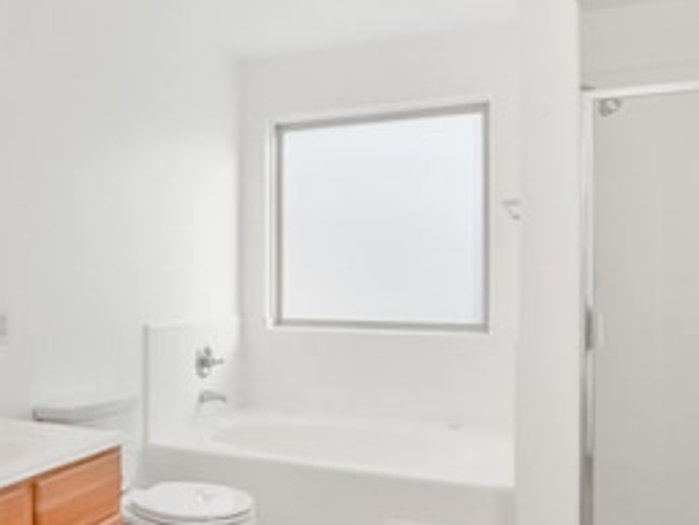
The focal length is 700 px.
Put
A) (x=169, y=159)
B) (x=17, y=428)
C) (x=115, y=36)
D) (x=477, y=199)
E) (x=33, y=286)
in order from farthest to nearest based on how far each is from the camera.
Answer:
(x=477, y=199) → (x=169, y=159) → (x=115, y=36) → (x=33, y=286) → (x=17, y=428)

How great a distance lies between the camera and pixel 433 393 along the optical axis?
148 inches

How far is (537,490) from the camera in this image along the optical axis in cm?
257

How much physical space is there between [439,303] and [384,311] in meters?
0.30

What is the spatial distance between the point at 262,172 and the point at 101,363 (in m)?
1.77

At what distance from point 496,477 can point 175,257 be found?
1.68 meters

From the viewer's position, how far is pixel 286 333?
3.97m

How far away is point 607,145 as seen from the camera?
284 cm

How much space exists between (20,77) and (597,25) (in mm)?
2732

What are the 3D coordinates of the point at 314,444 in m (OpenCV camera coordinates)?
(-0.23, 0.95, 3.68)

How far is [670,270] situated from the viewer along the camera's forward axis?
283cm

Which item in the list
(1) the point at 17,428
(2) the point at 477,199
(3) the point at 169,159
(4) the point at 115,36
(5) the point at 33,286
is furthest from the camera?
(2) the point at 477,199

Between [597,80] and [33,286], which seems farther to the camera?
[597,80]

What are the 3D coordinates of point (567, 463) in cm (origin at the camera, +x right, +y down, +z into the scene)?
(68, 68, 255)

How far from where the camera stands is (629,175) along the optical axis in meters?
2.84

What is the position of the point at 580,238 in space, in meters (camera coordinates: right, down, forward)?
(0.78, -0.09, 2.74)

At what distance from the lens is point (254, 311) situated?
4.04 meters

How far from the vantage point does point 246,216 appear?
4085mm

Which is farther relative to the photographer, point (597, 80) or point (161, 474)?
point (597, 80)

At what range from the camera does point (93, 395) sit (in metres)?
2.50

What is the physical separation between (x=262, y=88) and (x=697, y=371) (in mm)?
2572

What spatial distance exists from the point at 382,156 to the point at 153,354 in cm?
178

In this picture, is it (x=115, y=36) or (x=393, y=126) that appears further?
(x=393, y=126)
